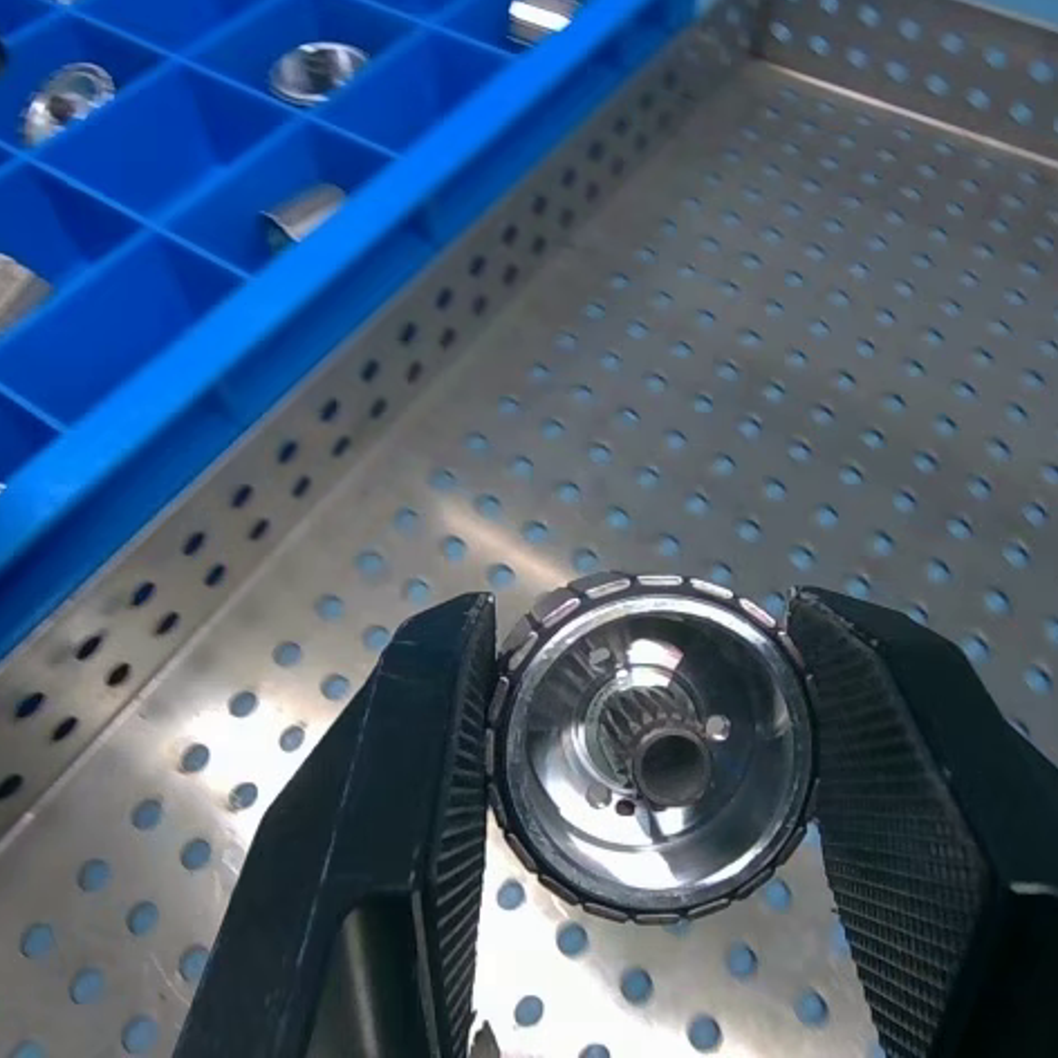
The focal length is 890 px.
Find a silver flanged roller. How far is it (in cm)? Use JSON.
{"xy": [648, 738], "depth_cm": 9.2}
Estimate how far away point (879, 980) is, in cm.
7.6
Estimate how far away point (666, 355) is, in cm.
29.4
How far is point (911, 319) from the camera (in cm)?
30.3
